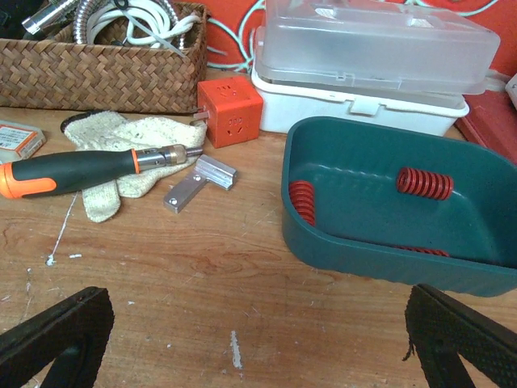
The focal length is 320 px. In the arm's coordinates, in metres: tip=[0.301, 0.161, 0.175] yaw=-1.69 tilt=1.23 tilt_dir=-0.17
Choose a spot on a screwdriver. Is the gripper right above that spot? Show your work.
Screwdriver: pixel (54, 174)
Where the gripper would land: below the image
Error right in the image: about -0.171 m
Error up in the image: about 0.160 m
Image right, in the arm's axes = (cos(yaw), sin(yaw)) = (cos(-1.69), sin(-1.69)) = (-0.119, -0.993)
Image up, in the arm's axes = (-sin(yaw), cos(yaw)) = (0.993, -0.119)
Move = error right * image right + error up * image up = -0.171 * (-0.119, -0.993) + 0.160 * (0.993, -0.119) = (0.179, 0.151) m
Goal = tip + move = (0.301, 0.161) + (0.179, 0.151) = (0.480, 0.312) m
Distance to move = sqrt(0.179^2 + 0.151^2) = 0.234 m
Lined up (within 0.02 m)? 0.234 >= 0.02, so no
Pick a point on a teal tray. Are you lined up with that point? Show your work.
Teal tray: pixel (352, 161)
Where the gripper would land: below the image
Error right in the image: about 0.127 m
Error up in the image: about 0.240 m
Image right, in the arm's axes = (cos(yaw), sin(yaw)) = (cos(-1.69), sin(-1.69)) = (-0.119, -0.993)
Image up, in the arm's axes = (-sin(yaw), cos(yaw)) = (0.993, -0.119)
Move = error right * image right + error up * image up = 0.127 * (-0.119, -0.993) + 0.240 * (0.993, -0.119) = (0.223, -0.155) m
Goal = tip + move = (0.301, 0.161) + (0.223, -0.155) = (0.524, 0.006) m
Distance to move = sqrt(0.223^2 + (-0.155)^2) = 0.272 m
Lined up (within 0.02 m)? 0.272 >= 0.02, so no
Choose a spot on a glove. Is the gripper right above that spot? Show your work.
Glove: pixel (102, 131)
Where the gripper would land: below the image
Error right in the image: about -0.167 m
Error up in the image: about 0.259 m
Image right, in the arm's axes = (cos(yaw), sin(yaw)) = (cos(-1.69), sin(-1.69)) = (-0.119, -0.993)
Image up, in the arm's axes = (-sin(yaw), cos(yaw)) = (0.993, -0.119)
Move = error right * image right + error up * image up = -0.167 * (-0.119, -0.993) + 0.259 * (0.993, -0.119) = (0.277, 0.135) m
Goal = tip + move = (0.301, 0.161) + (0.277, 0.135) = (0.578, 0.296) m
Distance to move = sqrt(0.277^2 + 0.135^2) = 0.308 m
Lined up (within 0.02 m)? 0.308 >= 0.02, so no
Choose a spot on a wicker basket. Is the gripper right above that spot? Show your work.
Wicker basket: pixel (58, 73)
Where the gripper would land: below the image
Error right in the image: about -0.215 m
Error up in the image: about 0.292 m
Image right, in the arm's axes = (cos(yaw), sin(yaw)) = (cos(-1.69), sin(-1.69)) = (-0.119, -0.993)
Image up, in the arm's axes = (-sin(yaw), cos(yaw)) = (0.993, -0.119)
Move = error right * image right + error up * image up = -0.215 * (-0.119, -0.993) + 0.292 * (0.993, -0.119) = (0.316, 0.179) m
Goal = tip + move = (0.301, 0.161) + (0.316, 0.179) = (0.617, 0.340) m
Distance to move = sqrt(0.316^2 + 0.179^2) = 0.363 m
Lined up (within 0.02 m)? 0.363 >= 0.02, so no
